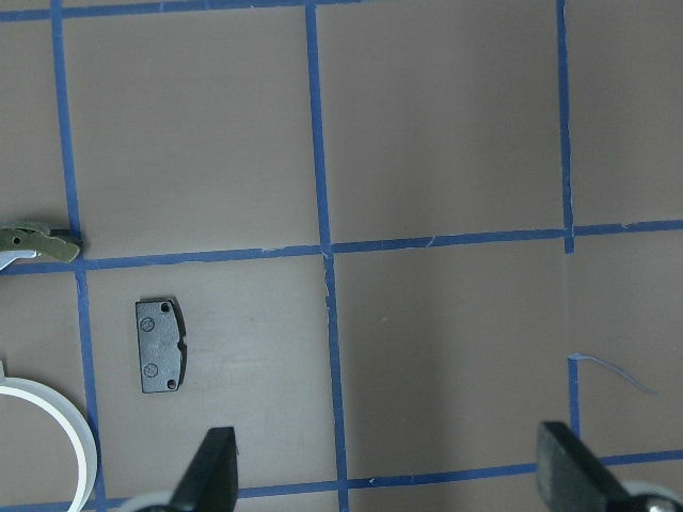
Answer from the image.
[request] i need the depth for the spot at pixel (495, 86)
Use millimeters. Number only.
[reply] 485
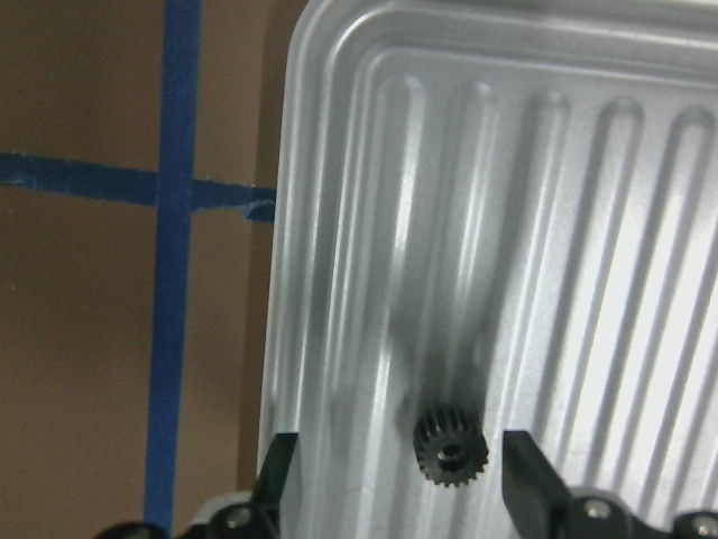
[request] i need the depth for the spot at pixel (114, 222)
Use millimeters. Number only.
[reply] 153
